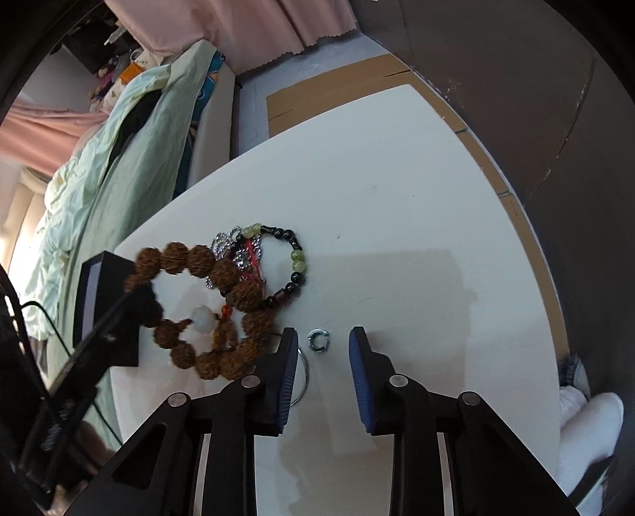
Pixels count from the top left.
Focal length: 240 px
camera to the point at <479, 375> distance pls
Report lengths in m. Format: JSON Answer: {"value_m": 0.098}
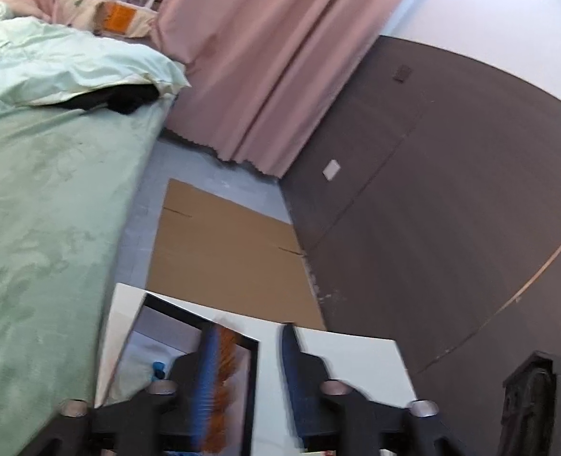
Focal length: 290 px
camera to the point at <220, 273> distance pls
Report lengths in m. Format: JSON Answer: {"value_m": 0.998}
